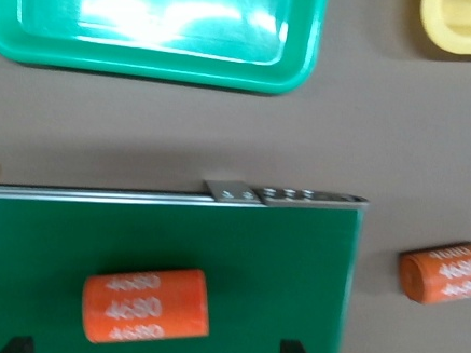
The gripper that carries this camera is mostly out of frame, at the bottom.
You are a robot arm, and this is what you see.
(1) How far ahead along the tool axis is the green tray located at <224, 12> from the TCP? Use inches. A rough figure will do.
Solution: About 7 in, forward only.
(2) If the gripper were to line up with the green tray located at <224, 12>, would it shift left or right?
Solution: Right for the green tray located at <224, 12>.
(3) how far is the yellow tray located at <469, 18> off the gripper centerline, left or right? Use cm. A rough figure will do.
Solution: Close to 24 cm right.
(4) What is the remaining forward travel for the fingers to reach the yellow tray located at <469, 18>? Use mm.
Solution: 194 mm from the fingertips.
